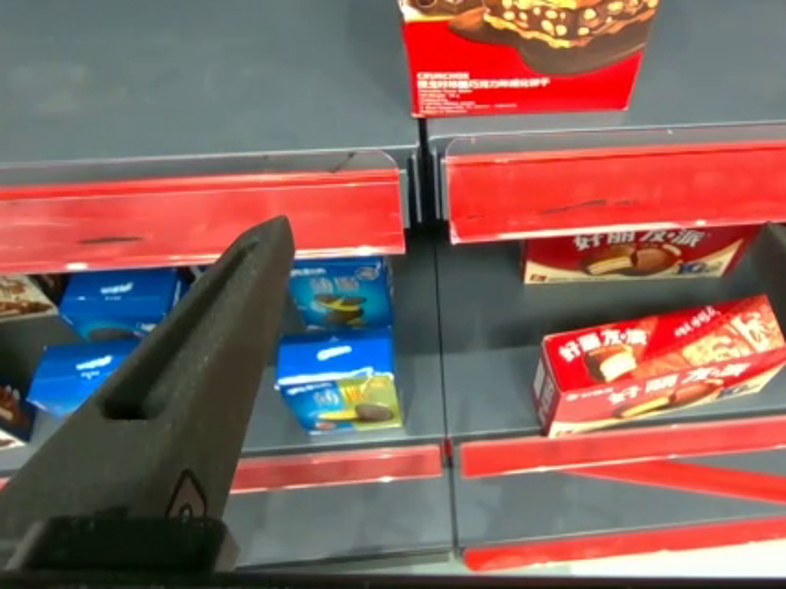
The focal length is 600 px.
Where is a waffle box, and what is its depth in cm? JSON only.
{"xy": [531, 2], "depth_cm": 21.7}
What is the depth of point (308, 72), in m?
0.30
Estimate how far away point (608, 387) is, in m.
0.51
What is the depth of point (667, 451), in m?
0.60
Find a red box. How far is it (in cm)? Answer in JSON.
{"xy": [624, 370], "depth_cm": 51.2}
